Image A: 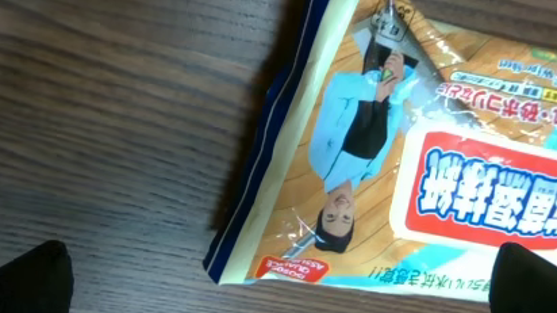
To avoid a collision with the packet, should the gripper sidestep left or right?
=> Left.
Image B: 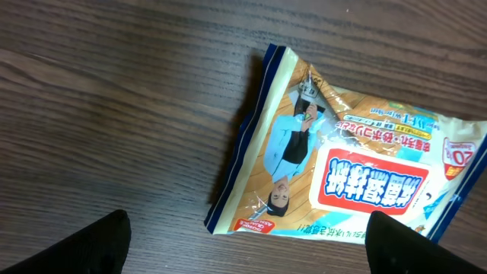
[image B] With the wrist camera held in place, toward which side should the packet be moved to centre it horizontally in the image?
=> Left.
